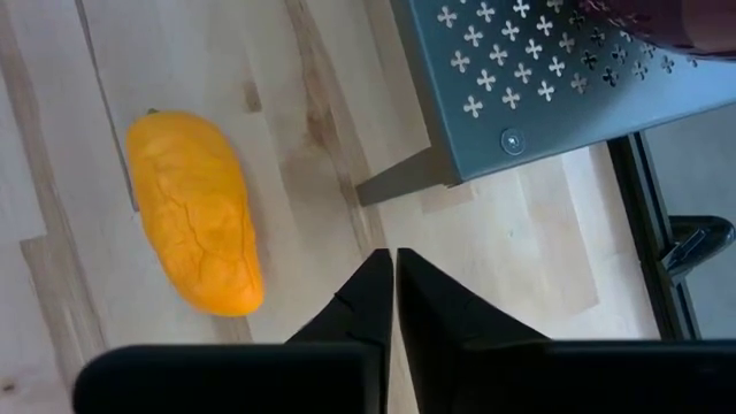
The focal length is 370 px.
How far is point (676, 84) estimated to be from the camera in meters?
0.154

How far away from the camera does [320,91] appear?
0.253 metres

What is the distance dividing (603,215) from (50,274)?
0.388 meters

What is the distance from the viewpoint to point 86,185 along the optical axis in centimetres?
21.1

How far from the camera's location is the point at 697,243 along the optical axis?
29.6cm

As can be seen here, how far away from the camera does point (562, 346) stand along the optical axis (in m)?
0.036

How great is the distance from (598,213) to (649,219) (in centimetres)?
3.9

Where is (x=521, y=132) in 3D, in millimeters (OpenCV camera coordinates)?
(55, -25, 132)

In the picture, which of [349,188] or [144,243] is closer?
[144,243]

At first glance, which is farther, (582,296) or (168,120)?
(582,296)

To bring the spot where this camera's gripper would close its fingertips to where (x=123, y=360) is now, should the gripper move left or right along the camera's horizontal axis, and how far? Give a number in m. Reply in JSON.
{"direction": "left", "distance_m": 0.033}

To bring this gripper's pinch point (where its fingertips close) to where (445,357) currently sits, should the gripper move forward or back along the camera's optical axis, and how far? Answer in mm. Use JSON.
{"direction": "back", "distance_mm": 45}

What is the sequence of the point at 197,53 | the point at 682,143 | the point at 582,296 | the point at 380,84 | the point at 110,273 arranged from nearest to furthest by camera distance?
the point at 110,273 < the point at 197,53 < the point at 380,84 < the point at 582,296 < the point at 682,143

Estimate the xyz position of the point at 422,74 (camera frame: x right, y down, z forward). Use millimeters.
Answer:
(19, -44, 128)

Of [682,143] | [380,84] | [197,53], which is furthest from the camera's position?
[682,143]

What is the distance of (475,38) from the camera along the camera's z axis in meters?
0.131

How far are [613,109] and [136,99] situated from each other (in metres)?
0.247

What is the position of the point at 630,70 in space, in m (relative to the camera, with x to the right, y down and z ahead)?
(0.106, -0.054, 0.148)

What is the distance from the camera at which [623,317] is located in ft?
1.016

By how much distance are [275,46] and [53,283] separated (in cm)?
19.0

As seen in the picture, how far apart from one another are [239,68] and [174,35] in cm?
4.3

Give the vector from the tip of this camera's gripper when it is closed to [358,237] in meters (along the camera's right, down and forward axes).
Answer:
(-0.016, 0.003, 0.143)

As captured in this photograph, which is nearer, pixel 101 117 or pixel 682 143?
pixel 101 117

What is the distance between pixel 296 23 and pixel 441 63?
0.163m

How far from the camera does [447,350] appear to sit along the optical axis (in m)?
0.063

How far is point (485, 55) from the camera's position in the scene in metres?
0.131

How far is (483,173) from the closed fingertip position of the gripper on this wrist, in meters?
0.045
